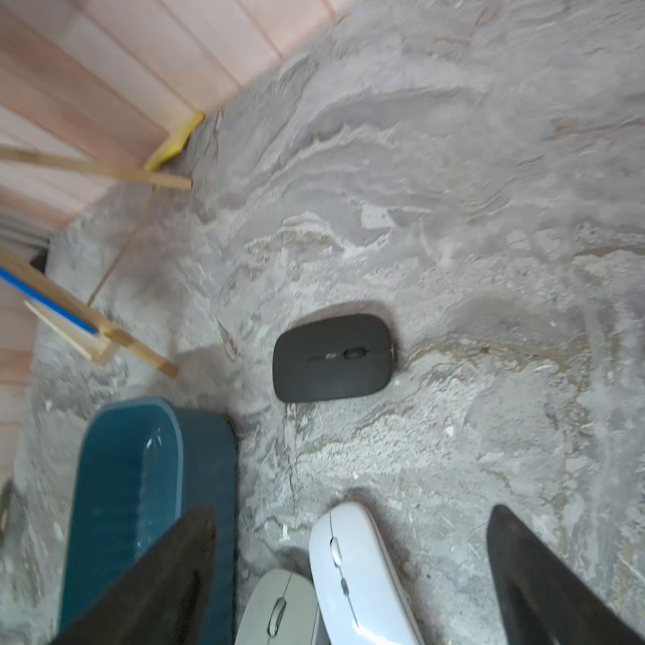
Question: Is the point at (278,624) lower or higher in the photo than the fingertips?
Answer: Lower.

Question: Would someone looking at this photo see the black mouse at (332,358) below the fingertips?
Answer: No.

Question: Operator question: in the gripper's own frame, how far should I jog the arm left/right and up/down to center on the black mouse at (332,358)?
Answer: Left by 1.7 cm and down by 6.2 cm.

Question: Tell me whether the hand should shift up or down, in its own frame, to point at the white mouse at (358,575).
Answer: Down.

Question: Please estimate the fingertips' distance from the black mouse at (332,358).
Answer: About 18.4 cm.

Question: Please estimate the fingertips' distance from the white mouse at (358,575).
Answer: About 16.8 cm.

